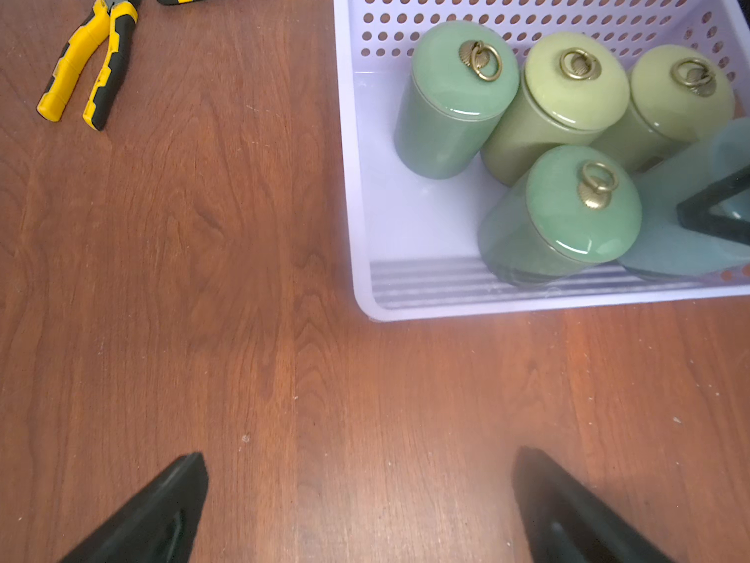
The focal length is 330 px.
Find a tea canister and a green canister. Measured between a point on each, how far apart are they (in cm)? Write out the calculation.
Tea canister: at (573, 94), depth: about 23.5 cm
Green canister: at (461, 90), depth: about 23.2 cm
Gap in the image plane: about 8.0 cm
Depth gap = 23.5 - 23.2 = 0.3 cm
Total distance = sqrt(gap in the image plane^2 + depth gap^2) = sqrt(8.0^2 + 0.3^2) = 8.0 cm
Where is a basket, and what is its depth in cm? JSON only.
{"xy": [421, 274], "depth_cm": 29.1}
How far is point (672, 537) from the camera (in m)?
0.26
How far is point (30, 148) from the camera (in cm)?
29.1
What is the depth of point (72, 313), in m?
0.26
